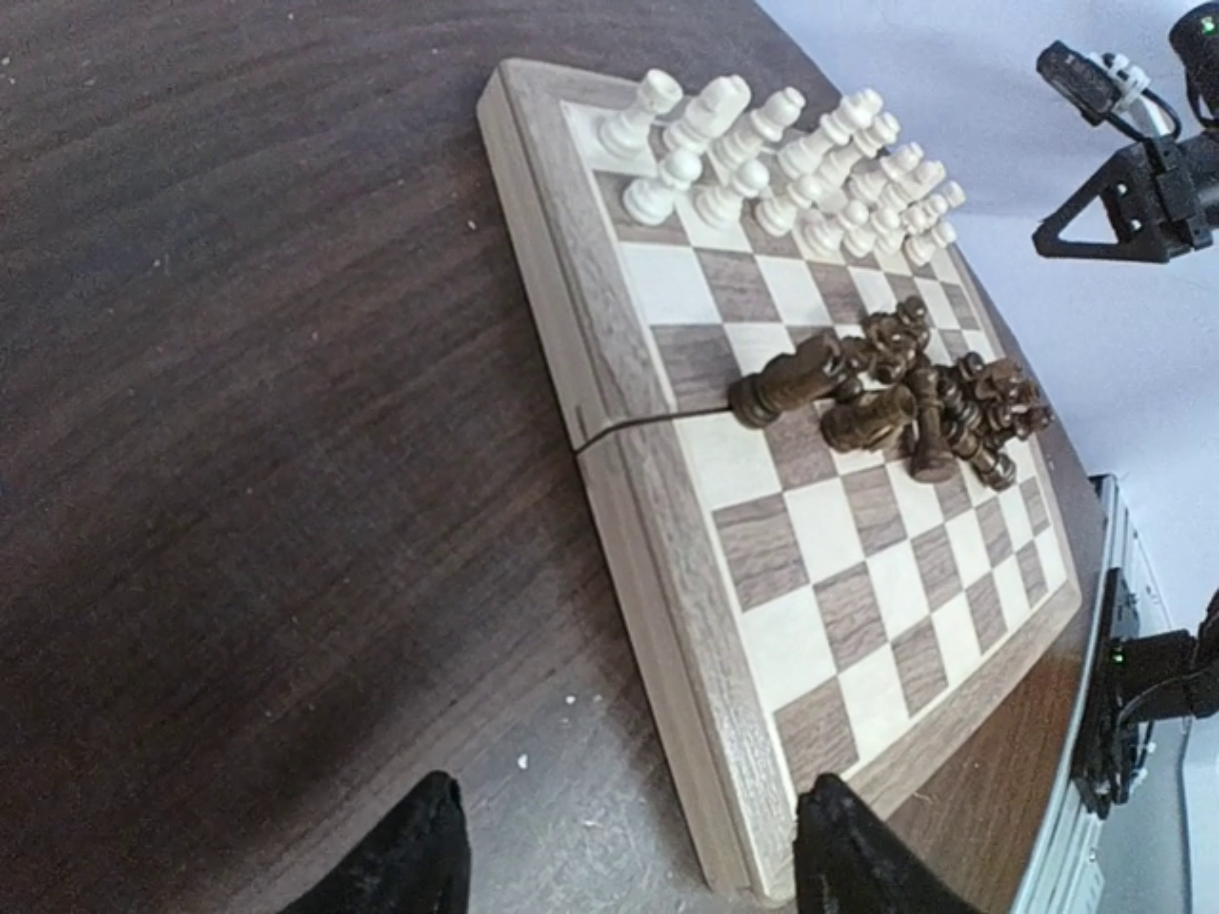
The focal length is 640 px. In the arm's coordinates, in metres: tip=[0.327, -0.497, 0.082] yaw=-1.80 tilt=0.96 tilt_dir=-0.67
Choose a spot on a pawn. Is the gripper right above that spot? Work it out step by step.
Pawn: pixel (650, 198)
Where the gripper would land: (493, 778)
Error right in the picture ≈ 0.024 m
Error up in the picture ≈ 0.170 m
Picture right, in the arm's axes = (cos(yaw), sin(yaw)) = (cos(-1.80), sin(-1.80)) = (-0.227, -0.974)
Picture up, in the arm's axes = (-sin(yaw), cos(yaw)) = (0.974, -0.227)
Move = error right × picture right + error up × picture up = 0.024 × (-0.227, -0.974) + 0.170 × (0.974, -0.227) = (0.160, -0.062) m
Target = tip + move = (0.327, -0.497) + (0.160, -0.062) = (0.487, -0.559) m
Distance to move = √(0.160² + (-0.062)²) = 0.172 m
Lined up (within 0.02 m)? 0.172 ≥ 0.02, so no
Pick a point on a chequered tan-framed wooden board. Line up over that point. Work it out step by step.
Chequered tan-framed wooden board: pixel (835, 614)
Where the gripper would land: (493, 778)
Error right in the picture ≈ 0.099 m
Error up in the picture ≈ 0.048 m
Picture right, in the arm's axes = (cos(yaw), sin(yaw)) = (cos(-1.80), sin(-1.80)) = (-0.227, -0.974)
Picture up, in the arm's axes = (-sin(yaw), cos(yaw)) = (0.974, -0.227)
Move = error right × picture right + error up × picture up = 0.099 × (-0.227, -0.974) + 0.048 × (0.974, -0.227) = (0.024, -0.107) m
Target = tip + move = (0.327, -0.497) + (0.024, -0.107) = (0.351, -0.604) m
Distance to move = √(0.024² + (-0.107)²) = 0.110 m
Lined up to begin with (within 0.02 m)? 0.110 ≥ 0.02, so no
